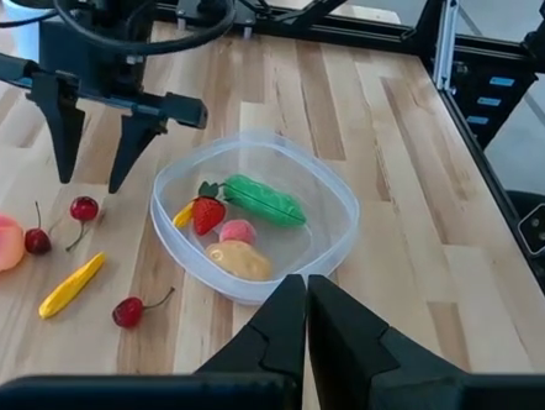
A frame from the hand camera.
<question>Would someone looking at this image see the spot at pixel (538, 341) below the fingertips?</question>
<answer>Yes.</answer>
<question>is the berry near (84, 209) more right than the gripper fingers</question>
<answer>No.</answer>
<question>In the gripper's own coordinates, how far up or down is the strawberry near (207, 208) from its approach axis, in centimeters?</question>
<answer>Shift 5.8 centimeters down.</answer>
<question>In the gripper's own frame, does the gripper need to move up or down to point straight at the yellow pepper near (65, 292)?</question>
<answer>It's down.</answer>
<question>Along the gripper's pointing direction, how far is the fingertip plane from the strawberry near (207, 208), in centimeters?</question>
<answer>Approximately 26.8 centimeters.</answer>
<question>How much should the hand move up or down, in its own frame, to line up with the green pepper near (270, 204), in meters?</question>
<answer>You'd move 0.059 meters down.</answer>
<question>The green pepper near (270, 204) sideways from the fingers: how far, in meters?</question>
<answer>Estimate: 0.016 meters left.</answer>
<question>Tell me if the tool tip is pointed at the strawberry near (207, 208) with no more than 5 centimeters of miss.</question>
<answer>No.</answer>
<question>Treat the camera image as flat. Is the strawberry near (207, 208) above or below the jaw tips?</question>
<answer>The strawberry near (207, 208) appears above the jaw tips in the camera image.</answer>
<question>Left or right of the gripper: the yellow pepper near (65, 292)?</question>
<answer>It's left for the yellow pepper near (65, 292).</answer>
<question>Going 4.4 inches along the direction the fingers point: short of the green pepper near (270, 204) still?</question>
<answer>Yes.</answer>
